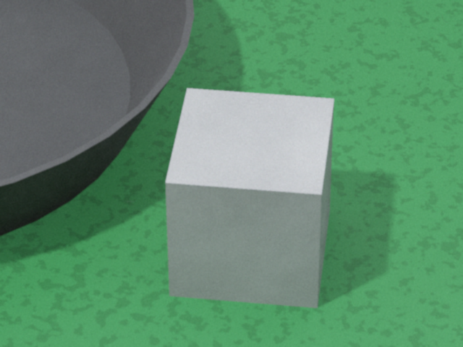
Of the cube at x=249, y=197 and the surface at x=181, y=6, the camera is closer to the cube at x=249, y=197.
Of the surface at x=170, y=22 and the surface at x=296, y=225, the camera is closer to the surface at x=296, y=225.
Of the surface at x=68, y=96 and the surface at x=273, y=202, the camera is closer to the surface at x=273, y=202.
